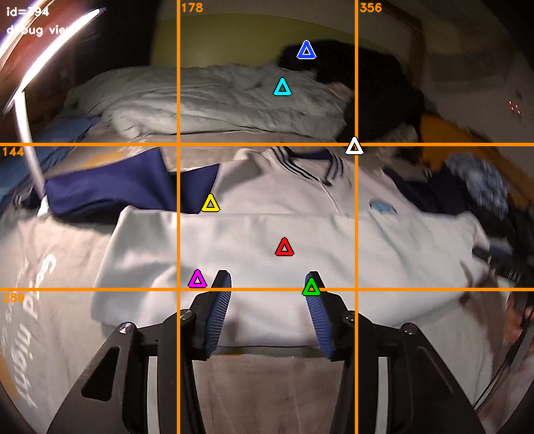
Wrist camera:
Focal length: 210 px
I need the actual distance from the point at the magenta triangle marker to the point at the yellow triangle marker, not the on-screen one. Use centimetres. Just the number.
14.6

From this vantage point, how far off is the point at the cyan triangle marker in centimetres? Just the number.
72.0

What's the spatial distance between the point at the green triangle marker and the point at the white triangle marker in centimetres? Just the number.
62.4

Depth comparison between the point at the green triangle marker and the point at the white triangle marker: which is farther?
point at the white triangle marker

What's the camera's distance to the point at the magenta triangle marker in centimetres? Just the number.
17.8

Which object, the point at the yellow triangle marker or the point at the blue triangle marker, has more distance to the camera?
point at the blue triangle marker

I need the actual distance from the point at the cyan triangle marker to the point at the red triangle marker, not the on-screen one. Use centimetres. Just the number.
77.8

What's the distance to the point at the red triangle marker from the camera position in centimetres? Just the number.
22.1

